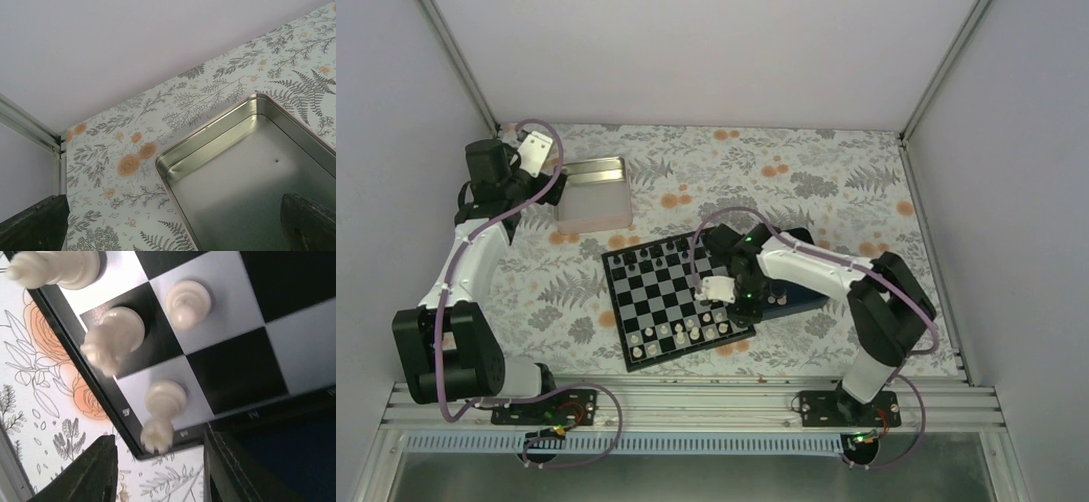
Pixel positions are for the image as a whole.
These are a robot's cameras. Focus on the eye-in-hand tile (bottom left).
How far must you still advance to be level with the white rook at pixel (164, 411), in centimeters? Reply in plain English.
To be level with the white rook at pixel (164, 411), the gripper must still advance 1.7 centimeters.
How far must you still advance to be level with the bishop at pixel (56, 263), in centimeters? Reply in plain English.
To be level with the bishop at pixel (56, 263), the gripper must still advance 0.9 centimeters.
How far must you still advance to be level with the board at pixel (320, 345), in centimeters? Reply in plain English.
To be level with the board at pixel (320, 345), the gripper must still advance 2.0 centimeters.
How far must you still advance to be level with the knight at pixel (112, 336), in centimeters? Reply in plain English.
To be level with the knight at pixel (112, 336), the gripper must still advance 0.8 centimeters.
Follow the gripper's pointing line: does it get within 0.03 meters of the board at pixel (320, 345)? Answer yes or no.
no
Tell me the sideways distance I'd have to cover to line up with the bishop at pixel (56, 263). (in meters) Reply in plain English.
The off-center distance of the bishop at pixel (56, 263) from the gripper centerline is 0.033 meters to the left.
